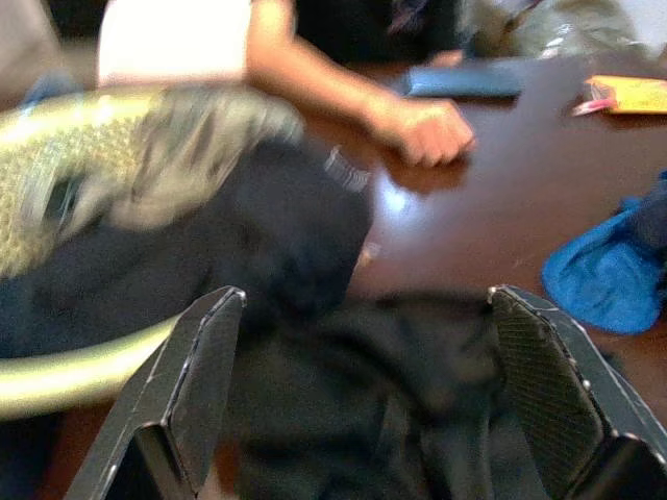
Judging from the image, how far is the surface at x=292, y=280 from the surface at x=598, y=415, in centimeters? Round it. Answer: ~20 centimeters
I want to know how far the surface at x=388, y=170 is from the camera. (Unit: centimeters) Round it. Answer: ~50 centimeters
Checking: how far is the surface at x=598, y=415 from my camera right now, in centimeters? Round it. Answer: ~7 centimeters
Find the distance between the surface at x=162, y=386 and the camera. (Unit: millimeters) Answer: ~72 millimeters
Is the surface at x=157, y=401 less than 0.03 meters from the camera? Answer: Nope
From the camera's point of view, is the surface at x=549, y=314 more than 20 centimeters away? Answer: Nope
